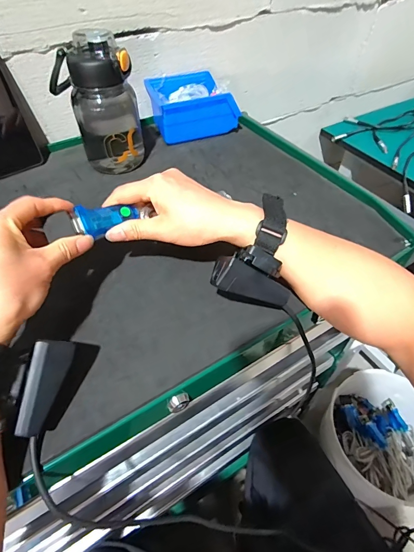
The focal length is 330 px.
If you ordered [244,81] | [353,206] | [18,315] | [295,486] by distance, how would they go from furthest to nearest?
[244,81] → [295,486] → [353,206] → [18,315]

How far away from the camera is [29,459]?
0.805ft

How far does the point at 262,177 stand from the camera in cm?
49.3

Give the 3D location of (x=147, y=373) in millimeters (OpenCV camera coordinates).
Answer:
(-53, 87, 293)

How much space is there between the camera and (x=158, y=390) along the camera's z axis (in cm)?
28.3

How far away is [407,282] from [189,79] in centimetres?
49.0

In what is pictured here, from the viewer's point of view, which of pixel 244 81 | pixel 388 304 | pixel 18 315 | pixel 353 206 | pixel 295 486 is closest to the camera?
pixel 18 315

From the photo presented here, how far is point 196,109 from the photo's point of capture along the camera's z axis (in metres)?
0.533

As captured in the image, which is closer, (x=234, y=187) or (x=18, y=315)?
(x=18, y=315)

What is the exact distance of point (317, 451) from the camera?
65.2 cm

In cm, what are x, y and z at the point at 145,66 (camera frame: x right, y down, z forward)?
(-10.3, -34.9, 55.0)

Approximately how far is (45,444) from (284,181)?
1.404 feet

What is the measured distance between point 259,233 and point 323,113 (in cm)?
71.3

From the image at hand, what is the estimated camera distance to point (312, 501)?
54.9 centimetres

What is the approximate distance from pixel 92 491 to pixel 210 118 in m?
0.544

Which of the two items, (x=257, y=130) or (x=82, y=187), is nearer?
(x=82, y=187)

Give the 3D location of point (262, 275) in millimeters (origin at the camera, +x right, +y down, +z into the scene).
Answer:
(50, 0, 295)

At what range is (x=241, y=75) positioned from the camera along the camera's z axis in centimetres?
65.1

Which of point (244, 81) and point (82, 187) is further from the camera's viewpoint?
point (244, 81)

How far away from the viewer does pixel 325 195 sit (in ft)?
1.519

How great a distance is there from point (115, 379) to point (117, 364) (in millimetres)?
15

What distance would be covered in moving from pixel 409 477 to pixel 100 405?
88.0 cm

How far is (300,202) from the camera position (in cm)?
45.6
